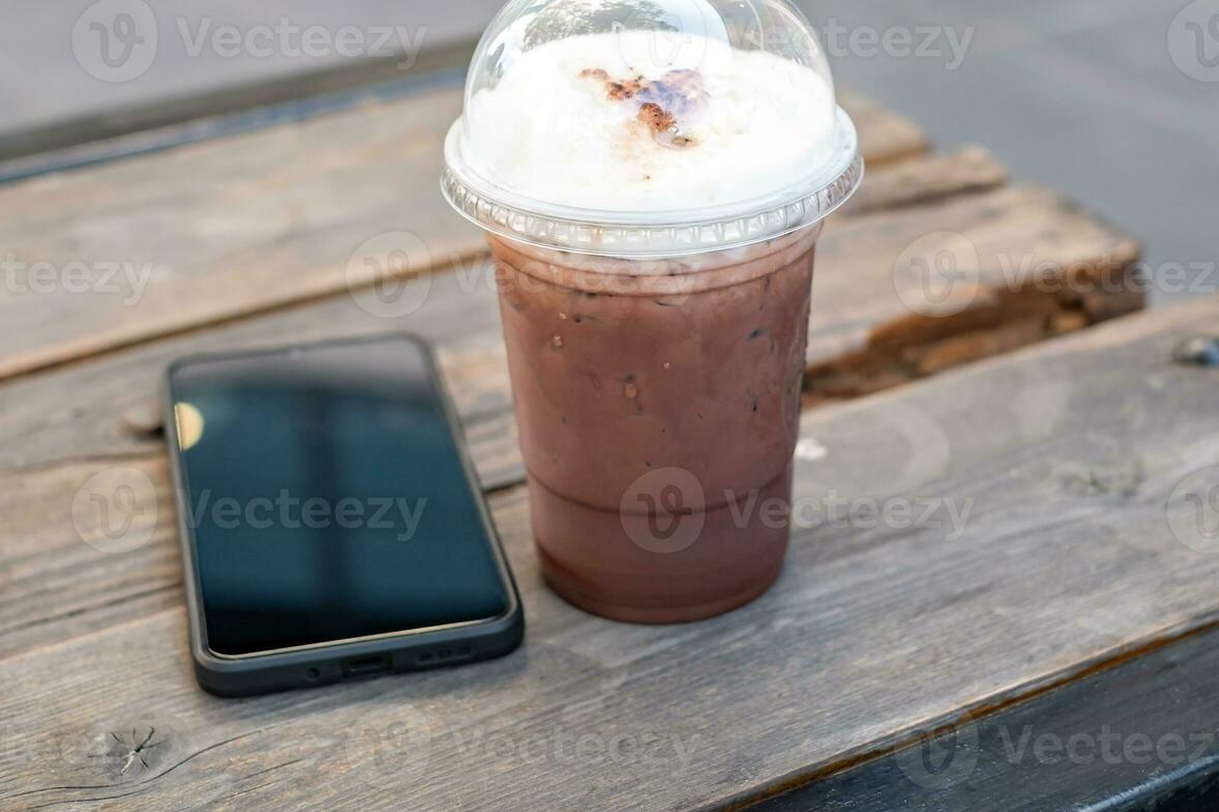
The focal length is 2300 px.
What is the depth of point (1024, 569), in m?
0.596
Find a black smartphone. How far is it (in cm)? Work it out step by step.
Location: (330, 517)
Endpoints: (233, 353), (417, 666)
Size in the image = sqrt((417 - 233)**2 + (666 - 353)**2) = 363 px
Real size ~ 9.4 cm
Depth = focal length * real size / size in the image = 2300 * 9.4 / 363 = 59.6 cm
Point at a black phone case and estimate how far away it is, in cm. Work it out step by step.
Location: (344, 650)
Endpoints: (172, 483), (499, 656)
Size in the image = sqrt((499 - 172)**2 + (656 - 483)**2) = 370 px
Real size ~ 9.0 cm
Depth = focal length * real size / size in the image = 2300 * 9.0 / 370 = 55.9 cm
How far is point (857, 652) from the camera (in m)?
0.570
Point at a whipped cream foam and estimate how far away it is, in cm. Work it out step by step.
Location: (649, 122)
Endpoints: (465, 125), (831, 122)
Size in the image = sqrt((831 - 465)**2 + (125 - 122)**2) = 366 px
Real size ~ 8.6 cm
Depth = focal length * real size / size in the image = 2300 * 8.6 / 366 = 54.0 cm
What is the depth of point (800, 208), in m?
0.538
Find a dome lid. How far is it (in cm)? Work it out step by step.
Location: (649, 112)
Endpoints: (455, 122), (840, 109)
Size in the image = sqrt((840 - 455)**2 + (122 - 109)**2) = 385 px
Real size ~ 9.1 cm
Depth = focal length * real size / size in the image = 2300 * 9.1 / 385 = 54.4 cm
